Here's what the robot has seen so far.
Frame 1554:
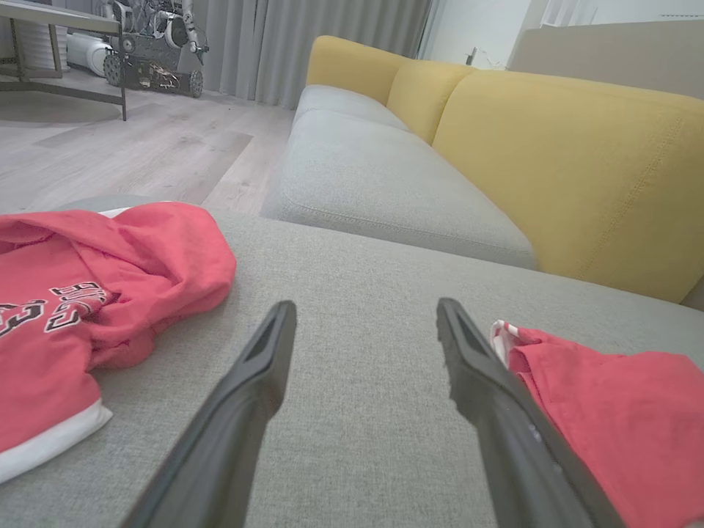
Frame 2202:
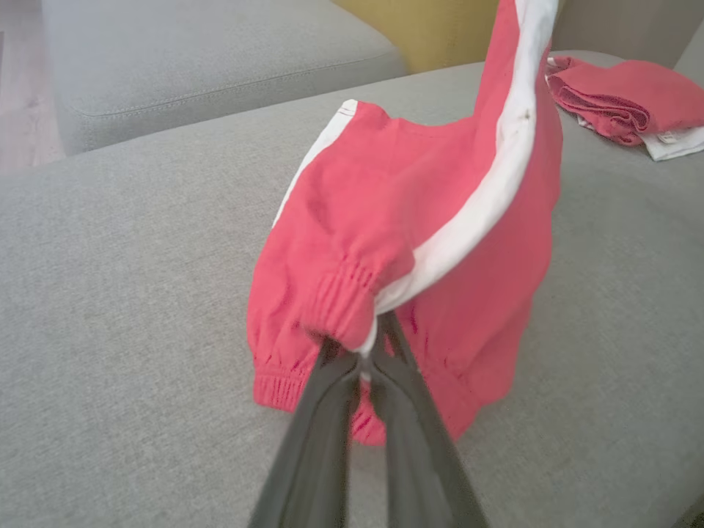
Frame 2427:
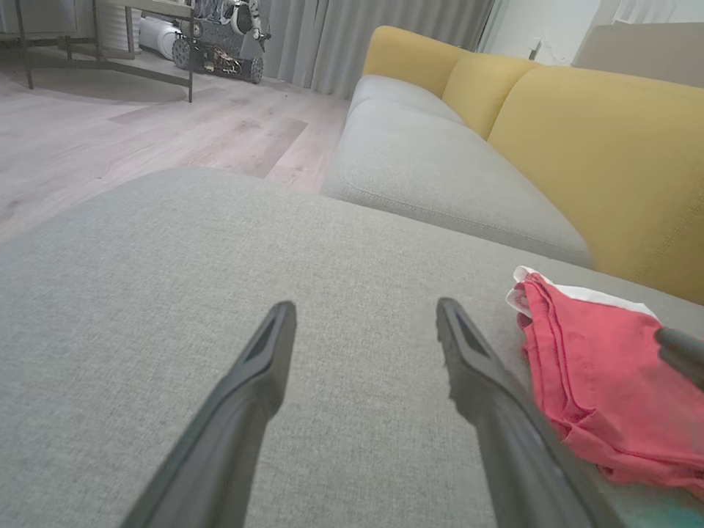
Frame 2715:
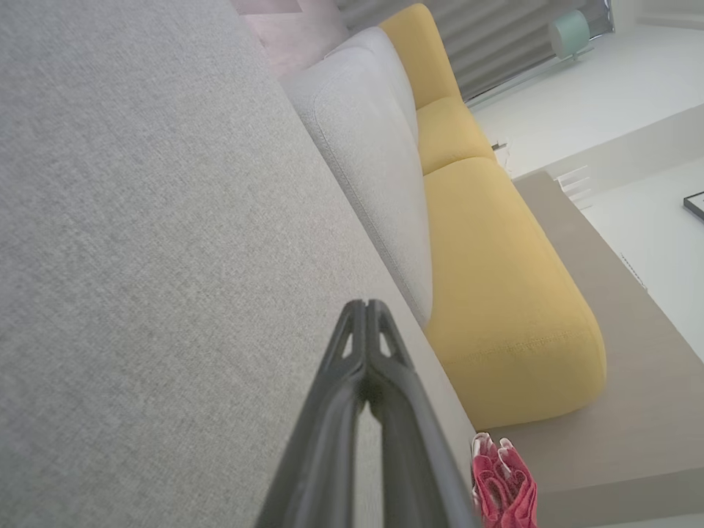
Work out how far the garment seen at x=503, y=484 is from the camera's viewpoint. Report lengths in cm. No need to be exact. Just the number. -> 47
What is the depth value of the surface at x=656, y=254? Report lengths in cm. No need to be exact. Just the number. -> 143
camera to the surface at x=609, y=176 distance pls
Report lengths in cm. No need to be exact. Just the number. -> 181
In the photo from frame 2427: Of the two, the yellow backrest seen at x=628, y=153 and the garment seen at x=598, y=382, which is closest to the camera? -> garment
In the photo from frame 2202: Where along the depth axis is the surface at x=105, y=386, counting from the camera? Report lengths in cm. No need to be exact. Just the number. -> 19
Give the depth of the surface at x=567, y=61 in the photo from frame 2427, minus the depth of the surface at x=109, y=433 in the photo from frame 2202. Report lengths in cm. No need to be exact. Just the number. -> 149
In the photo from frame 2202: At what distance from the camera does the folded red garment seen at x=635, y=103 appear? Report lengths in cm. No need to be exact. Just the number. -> 34
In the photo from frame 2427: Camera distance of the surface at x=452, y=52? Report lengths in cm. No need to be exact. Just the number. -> 255
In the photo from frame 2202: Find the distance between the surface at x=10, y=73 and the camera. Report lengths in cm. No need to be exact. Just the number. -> 131
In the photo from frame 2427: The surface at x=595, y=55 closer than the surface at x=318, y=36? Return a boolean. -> true
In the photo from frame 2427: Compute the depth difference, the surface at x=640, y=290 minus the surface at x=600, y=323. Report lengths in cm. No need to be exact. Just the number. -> 22
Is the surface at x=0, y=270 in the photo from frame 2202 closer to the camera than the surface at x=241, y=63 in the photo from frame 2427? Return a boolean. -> true
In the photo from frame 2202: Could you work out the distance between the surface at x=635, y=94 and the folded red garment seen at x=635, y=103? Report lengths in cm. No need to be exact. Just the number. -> 6
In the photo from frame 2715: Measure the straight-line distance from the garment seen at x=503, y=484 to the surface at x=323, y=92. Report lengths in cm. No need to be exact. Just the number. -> 70
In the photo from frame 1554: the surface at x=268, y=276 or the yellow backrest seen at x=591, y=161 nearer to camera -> surface at x=268, y=276
